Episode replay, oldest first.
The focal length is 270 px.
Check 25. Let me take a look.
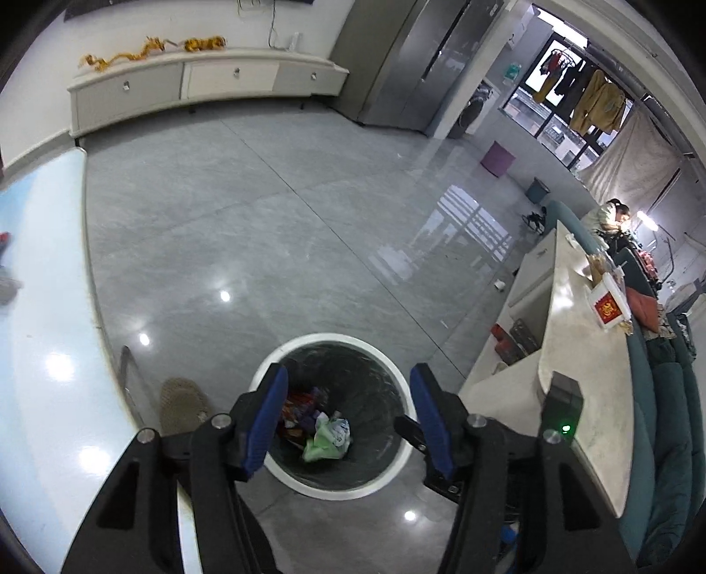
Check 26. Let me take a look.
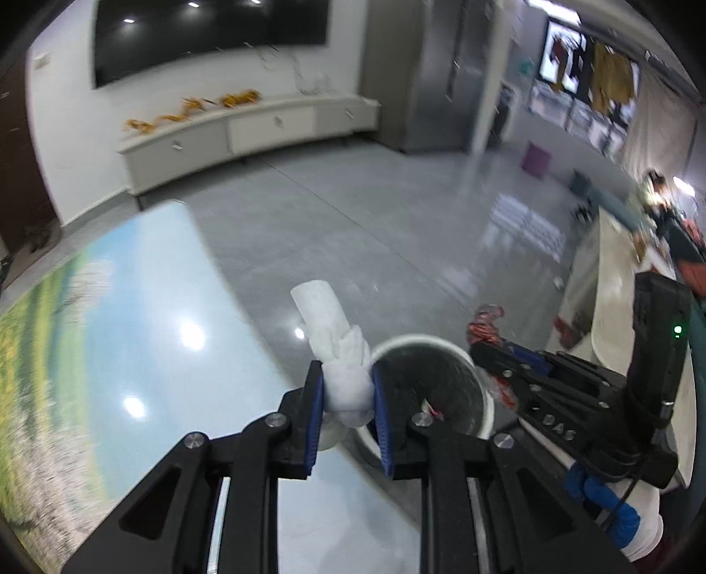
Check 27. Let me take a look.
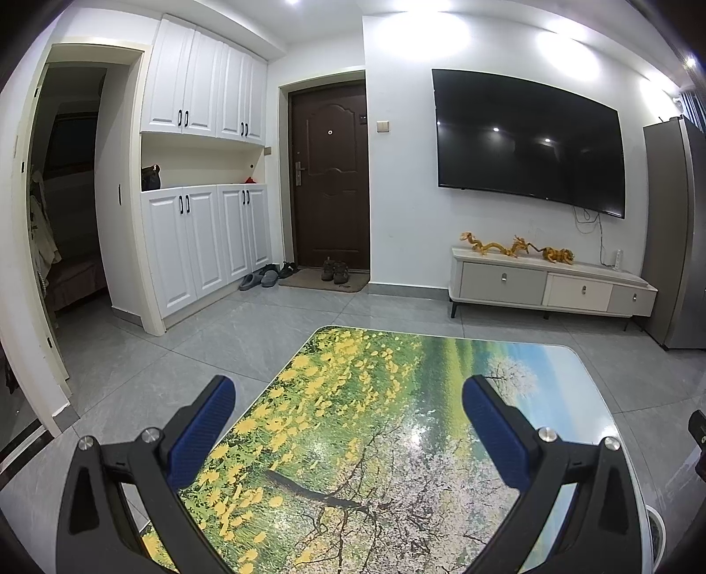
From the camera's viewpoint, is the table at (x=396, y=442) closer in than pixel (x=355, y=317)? yes
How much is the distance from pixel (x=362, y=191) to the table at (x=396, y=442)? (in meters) 2.443 m
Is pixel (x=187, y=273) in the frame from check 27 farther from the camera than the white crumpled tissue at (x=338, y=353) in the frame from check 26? yes
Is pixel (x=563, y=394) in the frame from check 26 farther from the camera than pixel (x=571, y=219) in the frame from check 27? no
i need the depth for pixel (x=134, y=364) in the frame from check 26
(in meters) 0.192 m
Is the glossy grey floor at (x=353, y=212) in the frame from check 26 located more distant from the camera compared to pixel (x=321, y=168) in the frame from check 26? no
